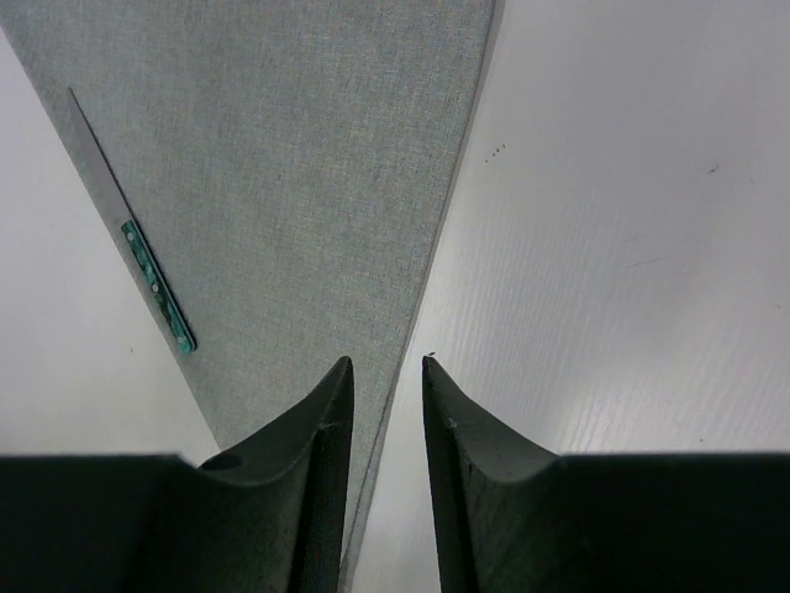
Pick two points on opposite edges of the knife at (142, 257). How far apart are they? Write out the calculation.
True size ~ 21.5 cm
Endpoints: (70, 112), (189, 351)
Size in pixels = sqrt((189 - 70)**2 + (351 - 112)**2) = 267 px
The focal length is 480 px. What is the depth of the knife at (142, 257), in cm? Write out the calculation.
Depth = focal length * true size / size in pixels = 480 * 21.5 / 267 = 38.7 cm
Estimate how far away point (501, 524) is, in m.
0.055
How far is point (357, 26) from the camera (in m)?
0.278
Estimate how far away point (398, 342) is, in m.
0.308
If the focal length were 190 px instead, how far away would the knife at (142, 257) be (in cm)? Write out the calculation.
Depth = focal length * true size / size in pixels = 190 * 21.5 / 267 = 15.3 cm
